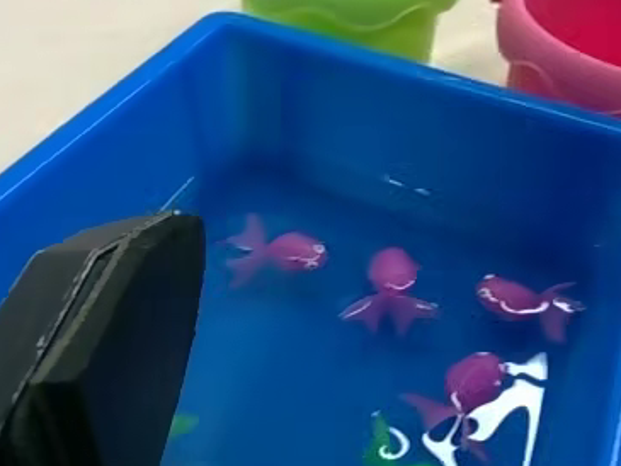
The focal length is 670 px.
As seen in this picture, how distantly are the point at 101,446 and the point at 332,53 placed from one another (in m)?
0.223

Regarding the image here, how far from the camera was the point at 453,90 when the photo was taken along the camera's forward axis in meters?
0.250

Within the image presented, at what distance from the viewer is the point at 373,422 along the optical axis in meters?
0.215

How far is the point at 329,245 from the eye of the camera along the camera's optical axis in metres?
0.279

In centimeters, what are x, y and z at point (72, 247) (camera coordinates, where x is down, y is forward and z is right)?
(0.2, 7.7, -2.6)

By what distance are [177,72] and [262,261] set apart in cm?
7.9

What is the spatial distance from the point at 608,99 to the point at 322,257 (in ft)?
0.420

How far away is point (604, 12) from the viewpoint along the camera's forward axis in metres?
0.321

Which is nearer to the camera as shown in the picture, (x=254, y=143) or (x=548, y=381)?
(x=548, y=381)

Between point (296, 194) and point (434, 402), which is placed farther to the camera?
point (296, 194)

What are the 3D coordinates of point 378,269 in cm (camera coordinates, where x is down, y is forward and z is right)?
(1.5, 26.3, 2.7)

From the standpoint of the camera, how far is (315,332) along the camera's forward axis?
0.803 ft

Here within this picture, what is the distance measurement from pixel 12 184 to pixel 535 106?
6.94 inches

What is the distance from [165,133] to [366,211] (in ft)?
0.281

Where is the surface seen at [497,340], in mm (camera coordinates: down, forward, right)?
(39, 236, 68)

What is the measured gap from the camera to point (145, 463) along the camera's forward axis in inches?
2.94

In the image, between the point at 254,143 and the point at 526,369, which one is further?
the point at 254,143

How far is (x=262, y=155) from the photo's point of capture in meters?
0.297

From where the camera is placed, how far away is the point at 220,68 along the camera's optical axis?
0.284m

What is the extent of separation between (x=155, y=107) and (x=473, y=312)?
0.466 ft

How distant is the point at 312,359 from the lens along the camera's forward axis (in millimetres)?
235
